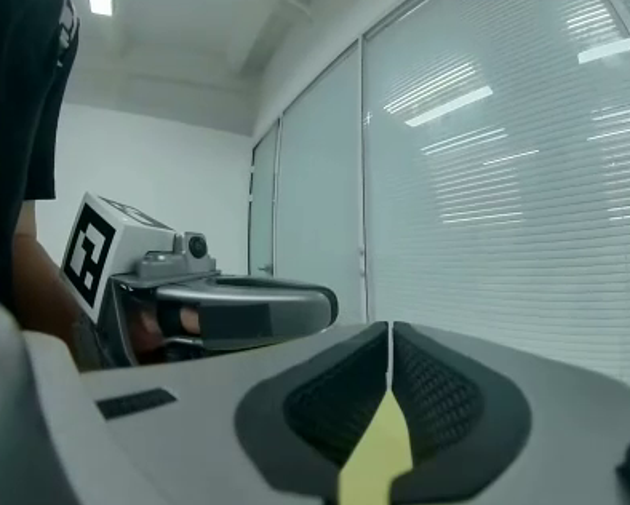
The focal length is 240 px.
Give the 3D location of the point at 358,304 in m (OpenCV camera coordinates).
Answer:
(0.198, 0.247, 1.137)

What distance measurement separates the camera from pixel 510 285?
54.4 centimetres

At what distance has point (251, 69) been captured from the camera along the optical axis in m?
2.71

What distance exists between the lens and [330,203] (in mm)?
1308

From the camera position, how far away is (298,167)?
5.427 ft

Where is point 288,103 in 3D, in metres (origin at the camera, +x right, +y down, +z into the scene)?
(-0.282, -1.224, 1.835)

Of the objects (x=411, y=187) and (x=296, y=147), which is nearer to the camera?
(x=411, y=187)

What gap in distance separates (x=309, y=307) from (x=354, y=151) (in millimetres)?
1122

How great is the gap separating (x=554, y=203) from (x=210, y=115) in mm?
3222

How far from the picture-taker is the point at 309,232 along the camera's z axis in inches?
59.75

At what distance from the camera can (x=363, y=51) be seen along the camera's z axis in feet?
3.40

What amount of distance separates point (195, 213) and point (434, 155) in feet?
8.29

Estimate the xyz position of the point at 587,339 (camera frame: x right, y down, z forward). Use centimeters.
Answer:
(64.2, 26.9, 35.9)

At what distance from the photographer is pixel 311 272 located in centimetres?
151.2

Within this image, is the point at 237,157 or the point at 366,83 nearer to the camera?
the point at 366,83

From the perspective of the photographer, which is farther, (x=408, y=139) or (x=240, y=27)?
(x=240, y=27)

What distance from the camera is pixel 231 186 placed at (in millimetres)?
2741

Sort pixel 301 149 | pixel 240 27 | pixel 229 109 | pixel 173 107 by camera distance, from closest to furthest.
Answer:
pixel 301 149 < pixel 240 27 < pixel 173 107 < pixel 229 109

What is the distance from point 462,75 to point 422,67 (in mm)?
216

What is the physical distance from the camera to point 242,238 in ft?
9.25

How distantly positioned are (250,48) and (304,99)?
141.0 cm

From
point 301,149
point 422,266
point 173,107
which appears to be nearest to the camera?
point 422,266

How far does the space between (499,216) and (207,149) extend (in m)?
2.90
